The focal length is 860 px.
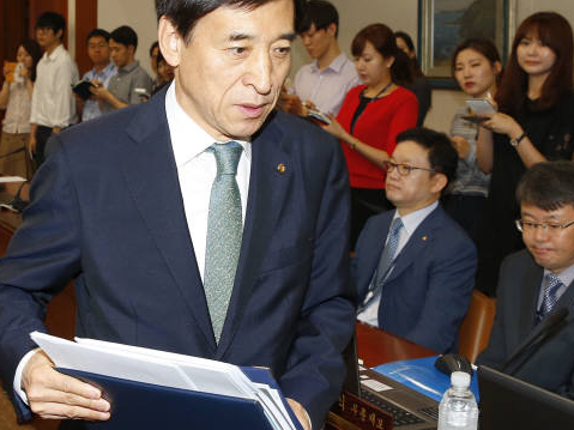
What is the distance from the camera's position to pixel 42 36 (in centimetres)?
699

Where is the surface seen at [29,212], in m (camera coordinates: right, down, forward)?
(-0.36, 0.00, 1.24)

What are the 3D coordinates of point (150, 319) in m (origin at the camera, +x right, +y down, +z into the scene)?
(-0.19, 0.14, 1.18)

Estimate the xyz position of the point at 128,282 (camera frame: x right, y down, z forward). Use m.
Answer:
(-0.21, 0.09, 1.18)

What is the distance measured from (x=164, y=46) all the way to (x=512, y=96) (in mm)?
2311

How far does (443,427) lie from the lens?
1.61m

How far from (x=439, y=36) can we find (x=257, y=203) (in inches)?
229

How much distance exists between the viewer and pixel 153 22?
25.1 ft

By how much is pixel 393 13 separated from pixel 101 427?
6.60 m

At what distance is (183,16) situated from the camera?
1180 mm

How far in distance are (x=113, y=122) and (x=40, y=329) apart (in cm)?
31

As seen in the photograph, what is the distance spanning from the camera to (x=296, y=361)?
1312 millimetres

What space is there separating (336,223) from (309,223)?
7 cm

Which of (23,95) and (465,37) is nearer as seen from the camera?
(465,37)

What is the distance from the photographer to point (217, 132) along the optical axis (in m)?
1.27

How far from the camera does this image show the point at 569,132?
3.11 m

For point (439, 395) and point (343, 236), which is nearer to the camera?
point (343, 236)

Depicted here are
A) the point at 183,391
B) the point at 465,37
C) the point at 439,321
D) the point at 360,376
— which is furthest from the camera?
the point at 465,37

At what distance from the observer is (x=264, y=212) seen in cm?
125

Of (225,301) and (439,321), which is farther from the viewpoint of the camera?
(439,321)

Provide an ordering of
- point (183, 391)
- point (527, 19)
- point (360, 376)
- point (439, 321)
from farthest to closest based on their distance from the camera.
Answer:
point (527, 19), point (439, 321), point (360, 376), point (183, 391)

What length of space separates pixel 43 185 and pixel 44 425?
247 centimetres

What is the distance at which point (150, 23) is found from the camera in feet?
25.0
